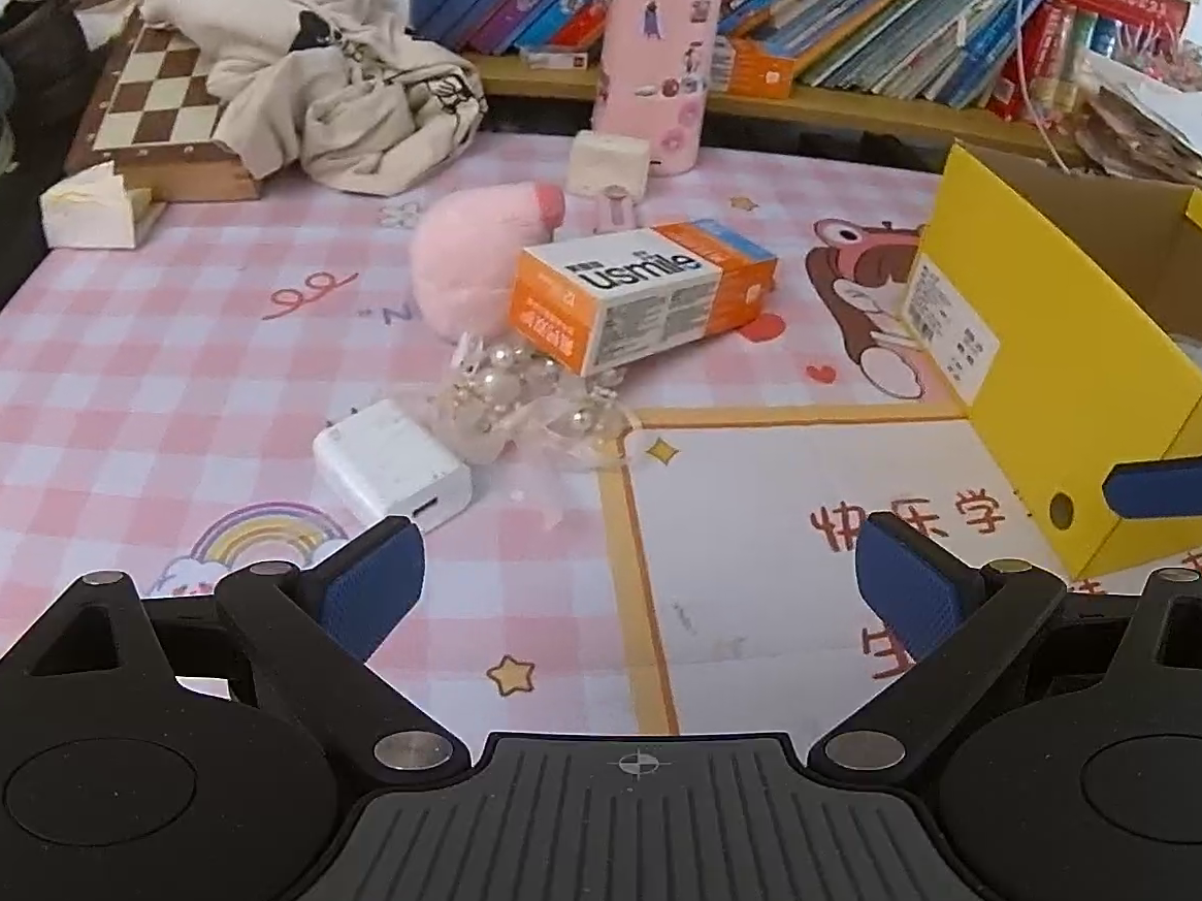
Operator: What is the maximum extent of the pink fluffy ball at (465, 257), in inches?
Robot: I'd say 3.2 inches.
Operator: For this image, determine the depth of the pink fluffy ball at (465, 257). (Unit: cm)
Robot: It's 35.4 centimeters away.
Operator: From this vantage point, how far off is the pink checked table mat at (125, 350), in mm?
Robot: Somewhere near 349 millimeters.
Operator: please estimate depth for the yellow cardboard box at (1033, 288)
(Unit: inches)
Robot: I'd estimate 13.6 inches.
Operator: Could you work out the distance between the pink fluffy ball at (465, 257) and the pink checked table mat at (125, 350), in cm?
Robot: roughly 20.1 centimeters
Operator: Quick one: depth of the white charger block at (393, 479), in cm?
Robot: 27.9 centimeters or so.
